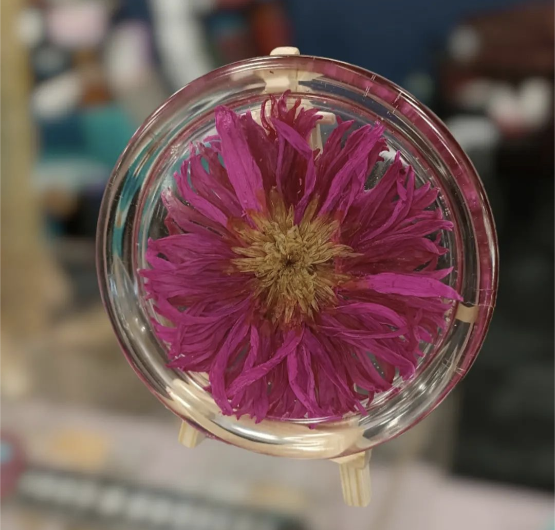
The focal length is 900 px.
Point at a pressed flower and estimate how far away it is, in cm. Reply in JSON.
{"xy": [297, 266], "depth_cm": 20.9}
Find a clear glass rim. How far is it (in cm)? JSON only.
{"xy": [354, 425], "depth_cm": 22.1}
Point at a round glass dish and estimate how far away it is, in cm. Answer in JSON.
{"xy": [347, 103], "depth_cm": 21.0}
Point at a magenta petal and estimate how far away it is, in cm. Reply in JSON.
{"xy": [240, 161], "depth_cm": 19.9}
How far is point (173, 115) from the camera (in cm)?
21.4
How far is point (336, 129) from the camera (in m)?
0.202
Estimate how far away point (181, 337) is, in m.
0.211
